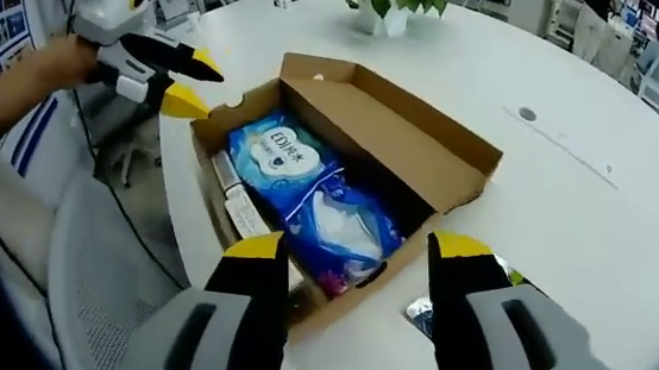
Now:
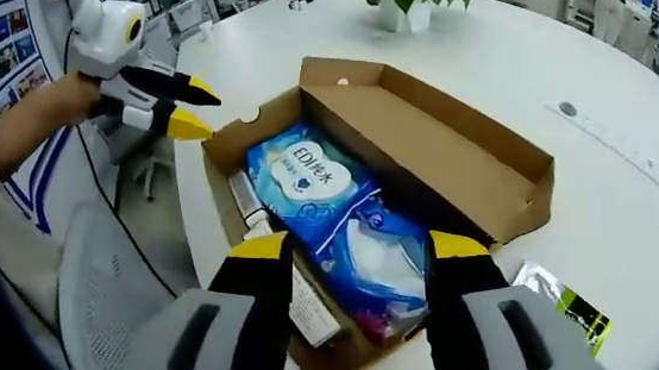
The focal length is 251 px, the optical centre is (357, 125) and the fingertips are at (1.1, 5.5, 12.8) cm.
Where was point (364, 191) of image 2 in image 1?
[329, 169]
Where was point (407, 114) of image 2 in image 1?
[374, 109]
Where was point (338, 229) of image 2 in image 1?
[305, 199]
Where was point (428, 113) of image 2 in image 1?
[393, 109]
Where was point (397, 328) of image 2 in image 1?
[352, 285]
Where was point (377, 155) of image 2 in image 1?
[344, 140]
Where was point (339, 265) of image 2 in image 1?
[305, 229]
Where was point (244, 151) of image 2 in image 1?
[226, 133]
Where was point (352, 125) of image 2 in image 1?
[325, 115]
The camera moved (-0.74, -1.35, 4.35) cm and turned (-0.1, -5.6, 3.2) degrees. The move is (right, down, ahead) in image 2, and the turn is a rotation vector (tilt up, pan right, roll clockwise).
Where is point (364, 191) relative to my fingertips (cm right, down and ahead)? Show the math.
Match in image 1: (329, 169)
Lens distortion: small
With the camera's turn undone = (329, 169) rotated by (0.1, 5.6, -3.2) degrees = (356, 169)
Disparity in y = 169 - 191 = -22 px
Pixels from centre = 169 - 125 = 44 px
Depth = (focal length × move down - pixels from centre × move ahead) / disparity = (251 × (-1.35) - 44 × 4.35) / (-22) = (-338.85 - 191.4) / (-22) = -530.25 / (-22) = 24.1 cm
Right of the camera ≈ 0.7 cm
Down from the camera ≈ 6.5 cm
From the fingertips = (right, down, depth) - fingertips = (0.7, 6.5, 24.1) - (1.1, 5.5, 12.8) = (-0.4, 1.0, 11.3) cm
Between the fingers? no
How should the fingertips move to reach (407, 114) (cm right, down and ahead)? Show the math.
Match in image 1: (374, 109)
Lens distortion: too large to triangulate
Depth ≈ 32.8 cm
Right of the camera ≈ 6.7 cm
Down from the camera ≈ -1.4 cm
From the fingertips = (right, down, depth) - fingertips = (6.7, -1.4, 32.8) - (1.1, 5.5, 12.8) = (5.6, -6.9, 20.0) cm
Between the fingers? no
